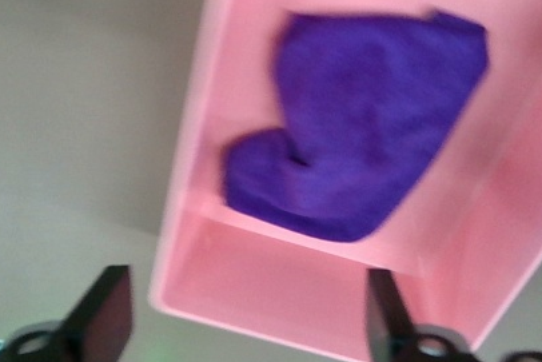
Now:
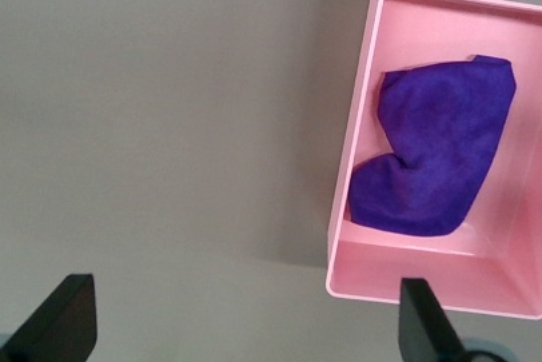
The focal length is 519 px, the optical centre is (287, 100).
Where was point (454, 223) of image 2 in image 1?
[364, 231]
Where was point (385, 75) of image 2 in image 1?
[288, 16]
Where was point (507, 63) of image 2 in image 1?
[482, 31]
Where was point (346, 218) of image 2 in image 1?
[223, 196]
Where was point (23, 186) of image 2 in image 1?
out of view
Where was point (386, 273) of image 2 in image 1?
[254, 282]
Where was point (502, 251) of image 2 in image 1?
[427, 270]
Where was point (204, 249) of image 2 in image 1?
[43, 199]
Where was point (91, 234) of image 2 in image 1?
out of view
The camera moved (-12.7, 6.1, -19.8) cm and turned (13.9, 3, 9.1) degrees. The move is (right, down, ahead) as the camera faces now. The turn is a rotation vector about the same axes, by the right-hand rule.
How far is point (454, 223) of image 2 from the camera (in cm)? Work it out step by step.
Match in image 1: (364, 231)
Lens distortion: small
With the camera's turn undone = (364, 231) rotated by (-13.9, -3, -9.1) degrees = (374, 361)
Disparity in y = 361 − 223 = 138 px
Pixels from centre = 361 − 100 = 261 px
Depth = (focal length × move down − pixels from centre × move ahead) / disparity = (519 × 6.1 − 261 × (-19.8)) / 138 = (3165.9 − (-5167.8)) / 138 = 8333.7 / 138 = 60.4 cm
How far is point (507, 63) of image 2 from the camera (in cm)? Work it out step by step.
Match in image 1: (482, 31)
Lens distortion: small
With the camera's turn undone = (482, 31) rotated by (-13.9, -3, -9.1) degrees = (447, 130)
Disparity in y = 130 − 63 = 67 px
Pixels from centre = 130 − 100 = 30 px
Depth = (focal length × move down − pixels from centre × move ahead) / disparity = (519 × 6.1 − 30 × (-19.8)) / 67 = (3165.9 − (-594)) / 67 = 3759.9 / 67 = 56.1 cm
